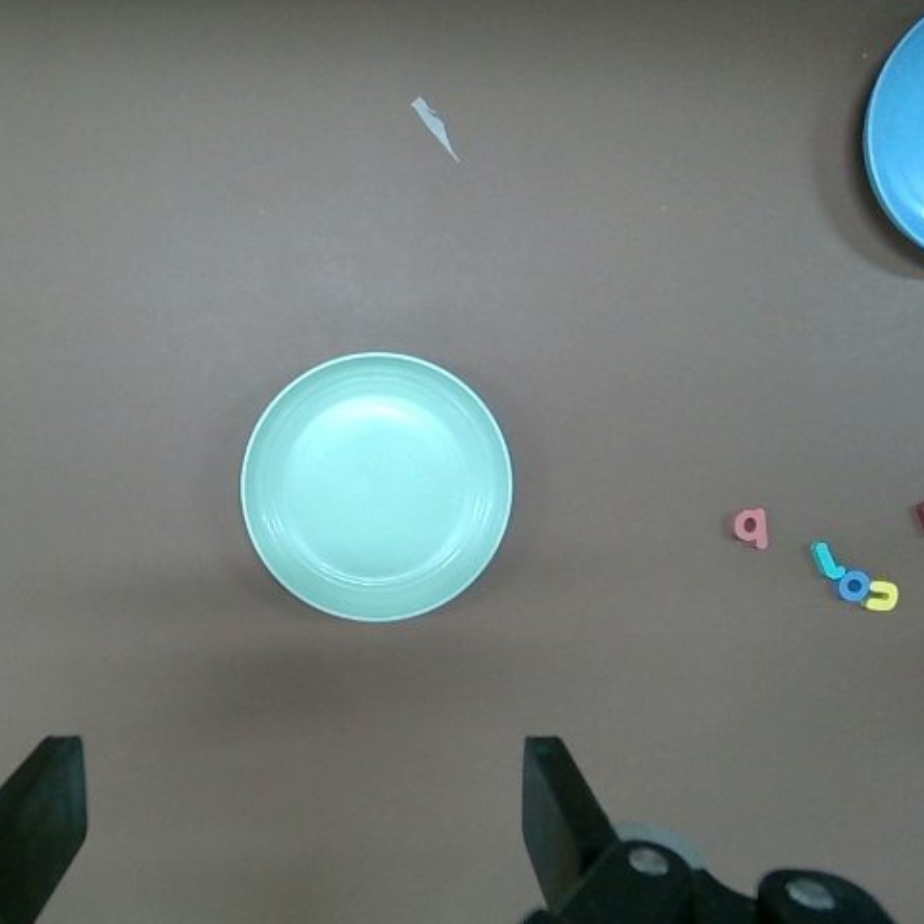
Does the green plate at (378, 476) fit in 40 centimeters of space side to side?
Yes

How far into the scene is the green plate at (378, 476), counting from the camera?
56.2 centimeters

